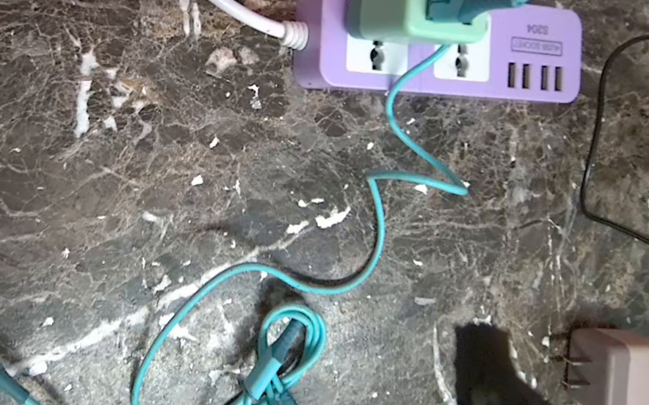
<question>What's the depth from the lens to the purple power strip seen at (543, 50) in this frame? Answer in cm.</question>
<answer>~29.3 cm</answer>
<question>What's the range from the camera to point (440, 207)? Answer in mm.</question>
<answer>~317 mm</answer>
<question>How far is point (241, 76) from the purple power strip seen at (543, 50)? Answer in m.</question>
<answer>~0.166 m</answer>
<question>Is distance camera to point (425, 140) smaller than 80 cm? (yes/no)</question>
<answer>Yes</answer>
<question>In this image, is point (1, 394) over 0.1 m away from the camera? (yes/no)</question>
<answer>Yes</answer>
